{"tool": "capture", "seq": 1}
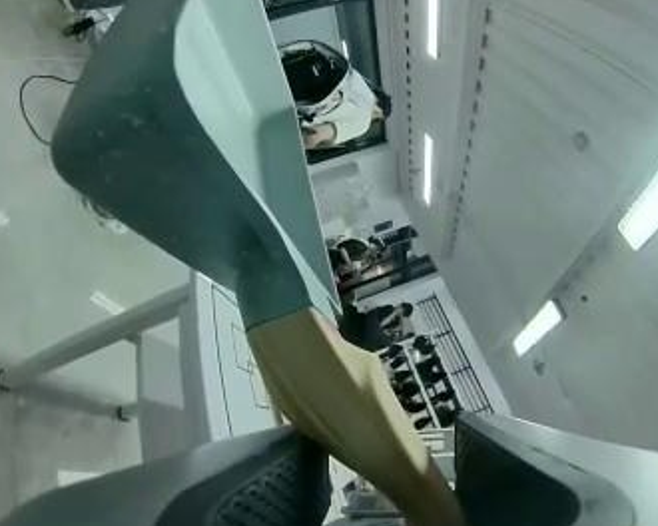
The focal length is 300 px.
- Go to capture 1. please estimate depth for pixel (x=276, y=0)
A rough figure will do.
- 3.3m
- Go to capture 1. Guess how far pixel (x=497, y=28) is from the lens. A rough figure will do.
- 2.0m
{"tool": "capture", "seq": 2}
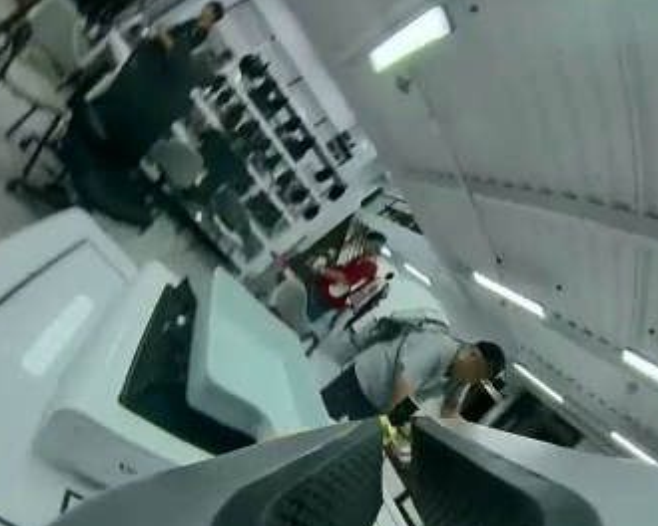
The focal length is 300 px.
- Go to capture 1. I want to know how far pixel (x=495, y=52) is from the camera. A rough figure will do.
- 2.2m
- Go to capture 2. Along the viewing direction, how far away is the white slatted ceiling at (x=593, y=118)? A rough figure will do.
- 1.4m
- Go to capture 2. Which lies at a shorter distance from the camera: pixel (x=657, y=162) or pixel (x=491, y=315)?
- Pixel (x=657, y=162)
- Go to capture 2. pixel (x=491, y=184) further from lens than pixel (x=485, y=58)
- Yes
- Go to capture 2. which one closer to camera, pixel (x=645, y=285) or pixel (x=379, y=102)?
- Pixel (x=645, y=285)
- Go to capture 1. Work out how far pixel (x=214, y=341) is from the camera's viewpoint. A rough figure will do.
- 0.6m
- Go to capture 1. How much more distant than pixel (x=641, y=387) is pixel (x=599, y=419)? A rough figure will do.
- 0.5m
